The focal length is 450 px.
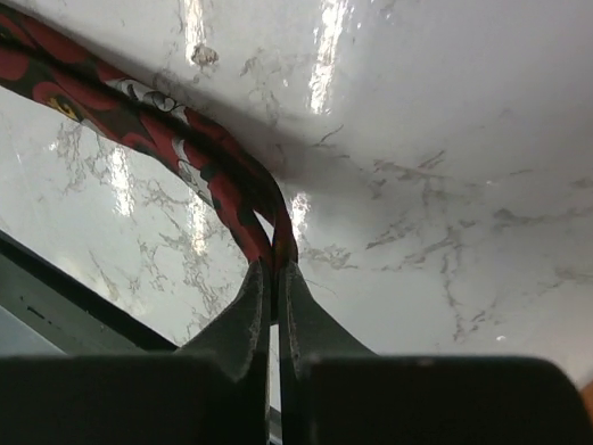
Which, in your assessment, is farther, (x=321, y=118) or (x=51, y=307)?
(x=51, y=307)

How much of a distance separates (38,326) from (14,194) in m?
0.201

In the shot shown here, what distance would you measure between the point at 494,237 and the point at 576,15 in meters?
0.070

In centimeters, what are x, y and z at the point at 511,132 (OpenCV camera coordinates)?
(6.2, -2.6, 12.9)

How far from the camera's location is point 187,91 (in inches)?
7.19

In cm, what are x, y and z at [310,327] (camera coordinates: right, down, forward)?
(0.3, 2.1, 9.1)

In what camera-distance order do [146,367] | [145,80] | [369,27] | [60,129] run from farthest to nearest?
1. [60,129]
2. [145,80]
3. [369,27]
4. [146,367]

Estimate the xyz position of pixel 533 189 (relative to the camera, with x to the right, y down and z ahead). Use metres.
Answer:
(0.071, -0.010, 0.136)

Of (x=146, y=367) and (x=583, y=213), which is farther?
(x=583, y=213)

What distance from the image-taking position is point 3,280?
0.445 meters

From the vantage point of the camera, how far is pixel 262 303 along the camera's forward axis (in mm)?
105

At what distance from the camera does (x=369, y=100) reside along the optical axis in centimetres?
14.5

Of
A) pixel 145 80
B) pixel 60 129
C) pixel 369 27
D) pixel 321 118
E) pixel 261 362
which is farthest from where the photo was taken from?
pixel 60 129

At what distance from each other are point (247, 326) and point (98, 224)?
0.229 metres

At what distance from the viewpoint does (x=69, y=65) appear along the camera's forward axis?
7.92 inches

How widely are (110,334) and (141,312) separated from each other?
2.98 inches

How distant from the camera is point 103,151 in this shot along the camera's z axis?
0.778ft

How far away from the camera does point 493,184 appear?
14.1cm

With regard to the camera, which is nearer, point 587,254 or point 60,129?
point 587,254

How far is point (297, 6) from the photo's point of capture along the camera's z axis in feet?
0.455

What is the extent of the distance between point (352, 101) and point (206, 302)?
168mm

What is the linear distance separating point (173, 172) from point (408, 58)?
12.3 cm

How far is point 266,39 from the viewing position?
0.494 ft
